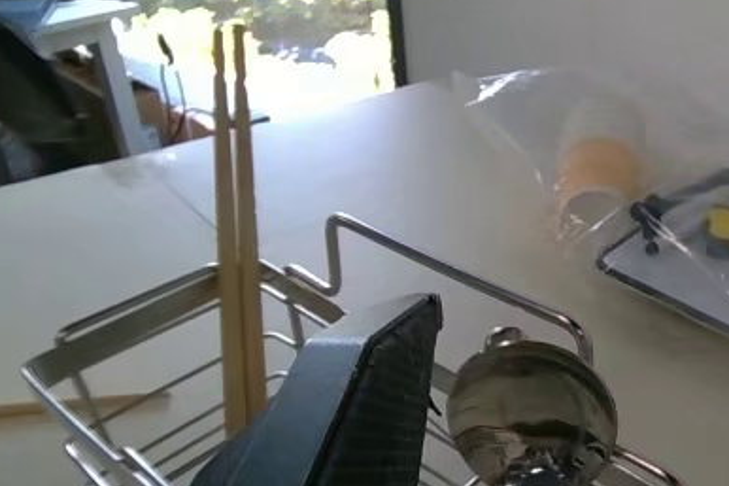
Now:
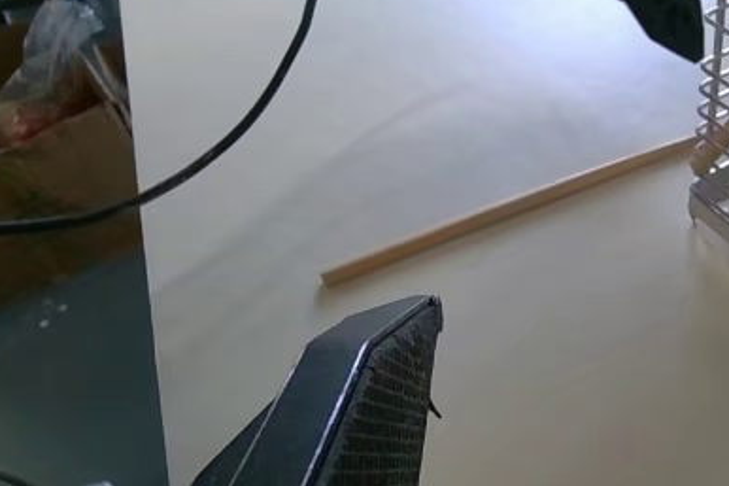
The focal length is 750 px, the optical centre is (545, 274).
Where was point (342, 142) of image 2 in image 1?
out of view
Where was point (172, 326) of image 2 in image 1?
out of view
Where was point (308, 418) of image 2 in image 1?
on the gripper
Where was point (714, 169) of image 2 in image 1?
out of view
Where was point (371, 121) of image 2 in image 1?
out of view
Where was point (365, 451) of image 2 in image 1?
on the gripper
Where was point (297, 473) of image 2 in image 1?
on the gripper
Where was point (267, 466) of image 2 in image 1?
on the gripper
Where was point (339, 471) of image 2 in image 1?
on the gripper
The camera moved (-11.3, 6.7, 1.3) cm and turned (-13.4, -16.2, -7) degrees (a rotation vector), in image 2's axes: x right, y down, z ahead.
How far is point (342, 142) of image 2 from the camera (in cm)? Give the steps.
Match in image 1: out of view, so can't triangulate
Depth by eye ≈ 41.8 cm
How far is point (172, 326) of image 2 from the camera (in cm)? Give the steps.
Match in image 1: out of view, so can't triangulate
Depth by eye ≈ 32.9 cm
